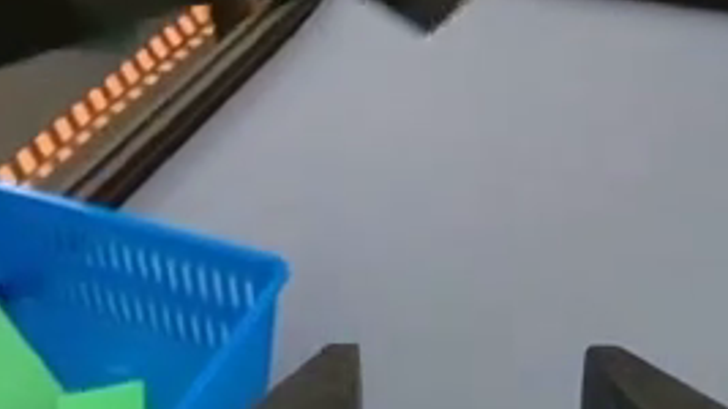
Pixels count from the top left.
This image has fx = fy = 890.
**Pixel (658, 140) and pixel (527, 314): which one is nearer to the camera?**
Pixel (527, 314)

**camera distance: pixel (699, 353) less than pixel (503, 31)? (yes/no)**
Yes

**So is pixel (456, 404) further from the camera than 80 cm, would you say? (yes/no)**
No

**In the actual world, pixel (699, 353) is how far from pixel (456, 404), in centimeters?**
~9.9 cm

**Depth of pixel (328, 74) from the viewer, in centimeters?**
~52.7 cm

